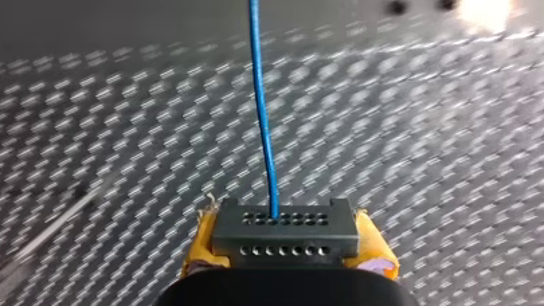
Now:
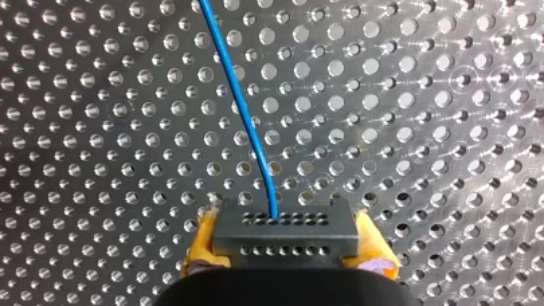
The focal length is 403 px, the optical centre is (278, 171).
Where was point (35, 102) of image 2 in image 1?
out of view
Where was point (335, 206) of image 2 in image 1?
on the gripper
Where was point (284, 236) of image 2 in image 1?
moved
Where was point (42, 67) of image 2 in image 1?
out of view
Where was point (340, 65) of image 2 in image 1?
[163, 270]
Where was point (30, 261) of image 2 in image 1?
out of view
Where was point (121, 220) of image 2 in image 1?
out of view
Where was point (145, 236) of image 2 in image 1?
out of view
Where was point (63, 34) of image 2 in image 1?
out of view
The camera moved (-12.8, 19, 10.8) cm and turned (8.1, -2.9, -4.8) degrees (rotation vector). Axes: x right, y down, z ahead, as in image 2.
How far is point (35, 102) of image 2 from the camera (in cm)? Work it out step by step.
In image 1: out of view, so can't triangulate
Estimated depth ≈ 27.4 cm
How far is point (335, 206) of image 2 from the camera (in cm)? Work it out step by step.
In image 1: it moves with the camera, so can't triangulate
Estimated depth ≈ 12.7 cm
